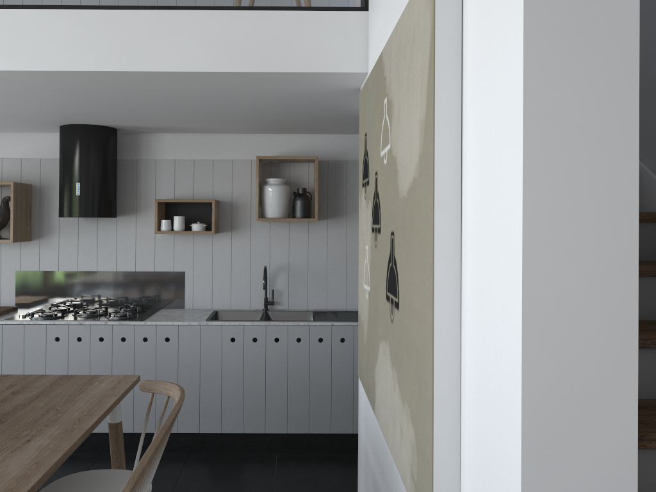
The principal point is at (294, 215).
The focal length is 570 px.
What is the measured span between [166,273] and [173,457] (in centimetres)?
137

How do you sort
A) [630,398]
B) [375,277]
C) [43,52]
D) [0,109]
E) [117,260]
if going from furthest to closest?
[117,260] → [0,109] → [43,52] → [375,277] → [630,398]

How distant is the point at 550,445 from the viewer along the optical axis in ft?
2.78

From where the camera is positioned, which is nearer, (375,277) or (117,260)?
(375,277)

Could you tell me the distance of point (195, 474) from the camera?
3563 mm

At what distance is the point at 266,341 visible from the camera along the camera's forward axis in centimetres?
394

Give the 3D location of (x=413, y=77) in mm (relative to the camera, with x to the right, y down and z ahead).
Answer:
(281, -328, 1349)

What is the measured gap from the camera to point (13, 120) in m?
3.94

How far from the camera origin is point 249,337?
155 inches

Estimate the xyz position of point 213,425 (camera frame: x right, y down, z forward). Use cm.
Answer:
(-57, 146, 394)

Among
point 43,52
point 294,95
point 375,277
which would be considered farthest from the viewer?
point 294,95

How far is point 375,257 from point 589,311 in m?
1.11

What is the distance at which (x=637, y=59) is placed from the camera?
2.80 ft

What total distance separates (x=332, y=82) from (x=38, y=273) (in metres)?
3.01

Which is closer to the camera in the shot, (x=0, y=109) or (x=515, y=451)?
(x=515, y=451)

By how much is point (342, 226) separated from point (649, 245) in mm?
2494

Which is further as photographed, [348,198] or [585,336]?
[348,198]

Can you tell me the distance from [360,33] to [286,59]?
14.4 inches

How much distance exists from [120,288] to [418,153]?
369cm

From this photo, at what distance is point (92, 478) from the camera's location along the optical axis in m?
2.20

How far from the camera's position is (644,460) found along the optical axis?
142 centimetres

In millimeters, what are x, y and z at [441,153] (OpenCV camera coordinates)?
(297, -127, 1155)

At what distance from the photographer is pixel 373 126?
201 centimetres
